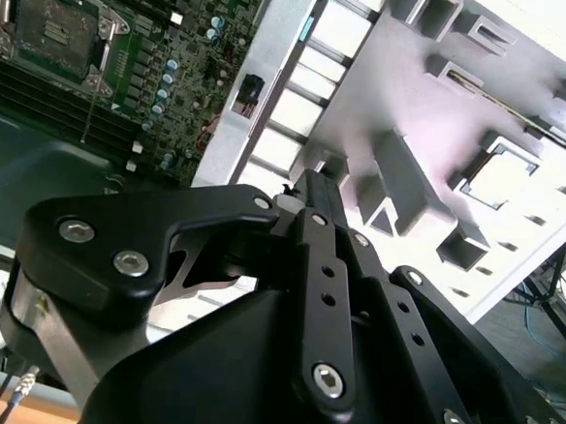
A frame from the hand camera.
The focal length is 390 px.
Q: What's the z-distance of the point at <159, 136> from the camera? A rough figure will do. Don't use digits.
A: fourteen inches
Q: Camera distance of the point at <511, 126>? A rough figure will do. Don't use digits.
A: fourteen inches
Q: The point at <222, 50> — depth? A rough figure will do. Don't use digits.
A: twelve inches
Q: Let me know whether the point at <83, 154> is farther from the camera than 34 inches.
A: no
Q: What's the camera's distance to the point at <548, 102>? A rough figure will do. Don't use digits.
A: thirteen inches
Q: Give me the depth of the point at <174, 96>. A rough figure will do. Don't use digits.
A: thirteen inches
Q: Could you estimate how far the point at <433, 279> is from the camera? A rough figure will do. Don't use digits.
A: eighteen inches
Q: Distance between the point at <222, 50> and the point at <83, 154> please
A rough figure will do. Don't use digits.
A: six inches
